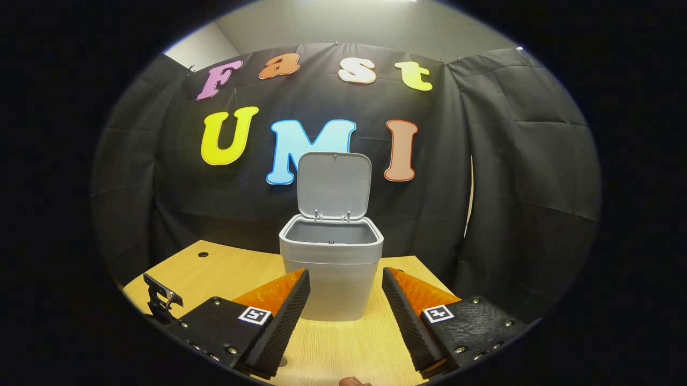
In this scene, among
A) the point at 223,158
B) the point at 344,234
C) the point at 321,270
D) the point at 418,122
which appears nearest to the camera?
the point at 321,270

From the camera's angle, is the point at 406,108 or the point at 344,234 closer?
the point at 344,234

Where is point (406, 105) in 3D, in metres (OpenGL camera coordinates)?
(0.279, 0.478, -0.628)

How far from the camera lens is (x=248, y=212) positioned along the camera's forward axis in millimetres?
651

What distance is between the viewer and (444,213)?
27.97 inches

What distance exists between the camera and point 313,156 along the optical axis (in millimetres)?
409

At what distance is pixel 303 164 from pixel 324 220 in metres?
0.18

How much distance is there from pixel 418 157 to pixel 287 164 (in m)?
0.56

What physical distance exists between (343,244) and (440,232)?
65.8 cm

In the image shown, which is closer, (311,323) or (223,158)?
(311,323)

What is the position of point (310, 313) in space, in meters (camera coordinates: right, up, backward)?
(-0.080, -0.305, -0.307)

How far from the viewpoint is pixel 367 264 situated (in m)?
0.29

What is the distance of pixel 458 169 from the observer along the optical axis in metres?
0.66

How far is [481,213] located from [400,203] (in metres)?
0.39

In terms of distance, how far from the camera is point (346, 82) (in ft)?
1.95

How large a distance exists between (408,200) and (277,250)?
644mm

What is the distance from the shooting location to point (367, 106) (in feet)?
2.02

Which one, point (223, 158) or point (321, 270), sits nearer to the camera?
point (321, 270)

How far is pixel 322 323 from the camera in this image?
1.009 feet

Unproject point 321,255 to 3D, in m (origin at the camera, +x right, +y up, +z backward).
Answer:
(-0.040, -0.110, -0.275)

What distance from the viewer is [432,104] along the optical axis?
63.3cm

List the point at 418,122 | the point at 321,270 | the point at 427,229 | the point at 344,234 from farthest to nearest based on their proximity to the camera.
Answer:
1. the point at 427,229
2. the point at 418,122
3. the point at 344,234
4. the point at 321,270

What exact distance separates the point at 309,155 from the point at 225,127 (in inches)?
21.07
